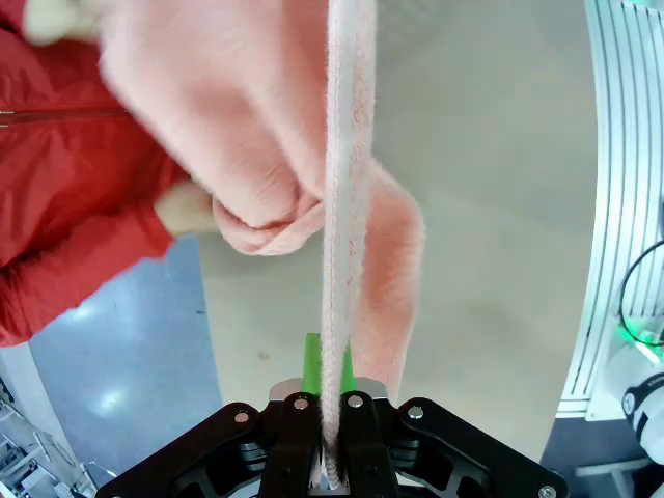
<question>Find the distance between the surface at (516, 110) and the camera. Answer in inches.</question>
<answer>16.5</answer>
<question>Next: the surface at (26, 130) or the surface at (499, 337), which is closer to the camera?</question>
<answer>surface at (26, 130)</answer>
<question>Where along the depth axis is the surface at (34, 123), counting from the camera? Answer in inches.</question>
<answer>11.6</answer>
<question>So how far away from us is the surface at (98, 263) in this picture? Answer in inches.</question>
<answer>15.9</answer>
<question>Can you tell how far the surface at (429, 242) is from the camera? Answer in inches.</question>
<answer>19.4</answer>
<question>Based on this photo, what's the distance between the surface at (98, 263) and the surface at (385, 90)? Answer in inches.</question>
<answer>16.8</answer>
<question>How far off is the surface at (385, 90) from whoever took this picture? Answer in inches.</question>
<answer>18.0</answer>
